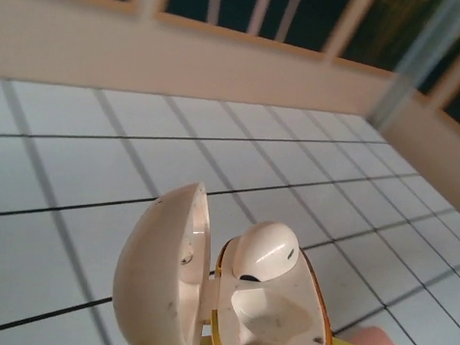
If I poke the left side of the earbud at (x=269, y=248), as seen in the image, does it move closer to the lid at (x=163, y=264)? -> no
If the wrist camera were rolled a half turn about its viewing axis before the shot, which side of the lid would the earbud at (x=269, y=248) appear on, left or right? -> left
